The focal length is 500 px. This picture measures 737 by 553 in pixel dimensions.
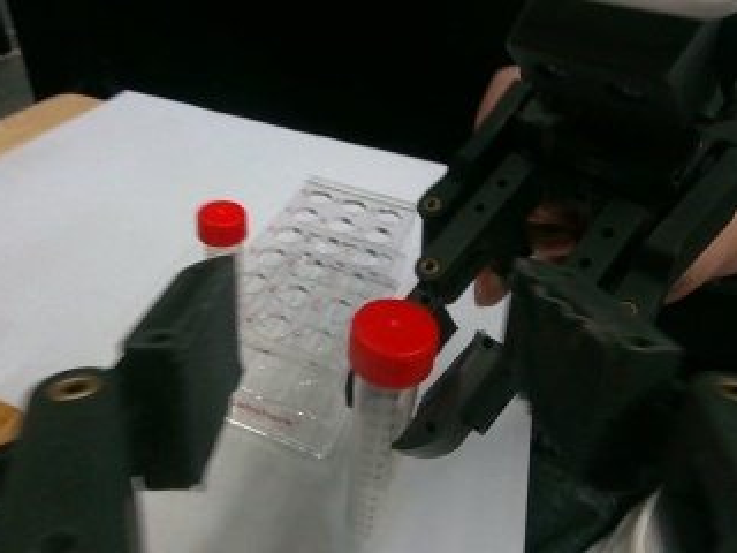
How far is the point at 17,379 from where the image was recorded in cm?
27.0

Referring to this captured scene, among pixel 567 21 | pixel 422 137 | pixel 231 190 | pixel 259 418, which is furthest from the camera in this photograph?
pixel 422 137

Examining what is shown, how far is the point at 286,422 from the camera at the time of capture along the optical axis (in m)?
0.258

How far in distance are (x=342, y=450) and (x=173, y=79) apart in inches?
44.69

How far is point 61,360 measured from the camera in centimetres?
28.4

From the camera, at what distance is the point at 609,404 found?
0.249 feet

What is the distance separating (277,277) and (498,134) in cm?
14.2

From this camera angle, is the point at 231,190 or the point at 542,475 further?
the point at 231,190

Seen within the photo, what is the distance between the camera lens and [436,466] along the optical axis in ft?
0.891

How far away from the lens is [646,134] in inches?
5.81

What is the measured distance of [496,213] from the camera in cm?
15.8

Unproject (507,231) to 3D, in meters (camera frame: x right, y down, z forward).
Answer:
(0.045, -0.015, 0.168)

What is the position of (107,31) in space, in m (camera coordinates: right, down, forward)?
(-0.642, -0.604, 1.174)

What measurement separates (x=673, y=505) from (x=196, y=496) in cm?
22.4

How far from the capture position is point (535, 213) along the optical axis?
0.184 meters

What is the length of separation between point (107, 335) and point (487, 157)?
0.257 m

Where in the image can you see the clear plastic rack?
(330, 302)

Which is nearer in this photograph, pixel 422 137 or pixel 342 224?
pixel 342 224
